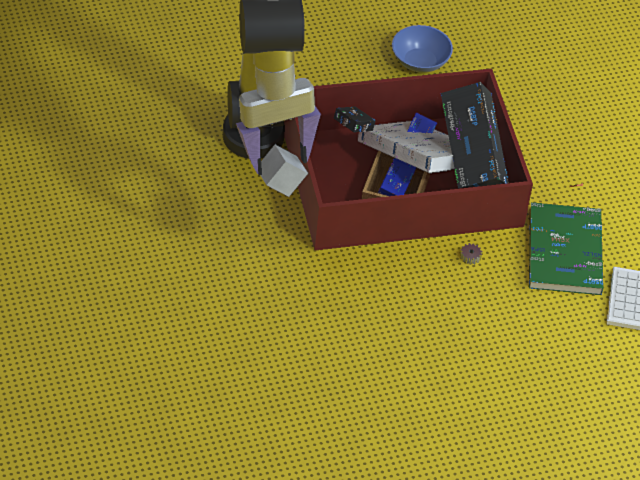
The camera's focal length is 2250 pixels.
Find the distance between the cube at pixel <282, 170> and the camera. In meters, please. -> 3.8 m.
So how far away from us is the gear at pixel <471, 254> in this picture in meters? -> 4.1 m.
So how far away from us is the bowl at pixel <422, 48> in this picture in meters? -> 4.5 m.
I'd like the distance from the camera to the book at pixel <565, 248>. In meters, please. -> 4.1 m.
Give an estimate of the distance between the surface at <427, 80> and the surface at <197, 239>. In meters, please. -> 0.5 m.
Is the surface at <309, 166> in excess of 10 m from the lens? -> No.
